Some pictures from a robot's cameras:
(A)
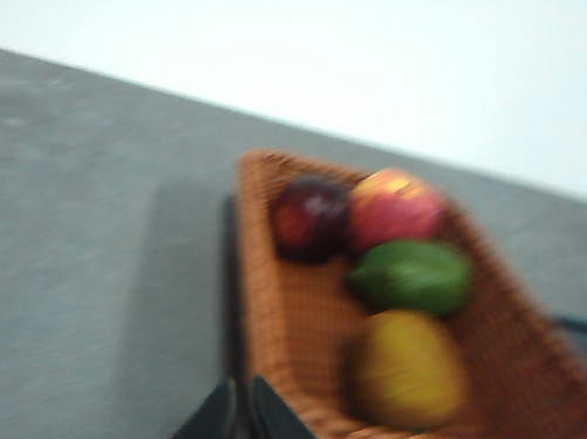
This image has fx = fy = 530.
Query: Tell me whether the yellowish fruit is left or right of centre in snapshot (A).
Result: Right.
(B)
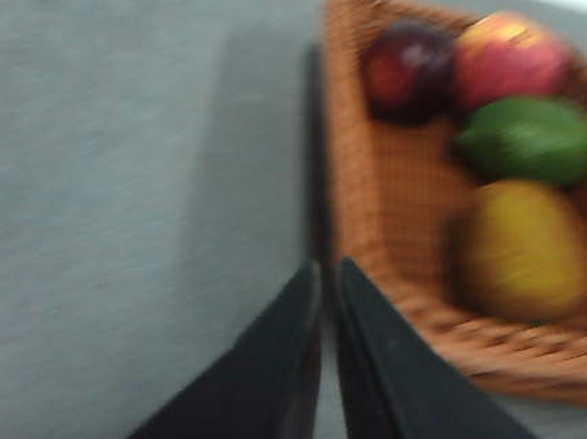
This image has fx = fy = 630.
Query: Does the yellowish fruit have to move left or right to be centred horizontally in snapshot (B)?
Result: Left.
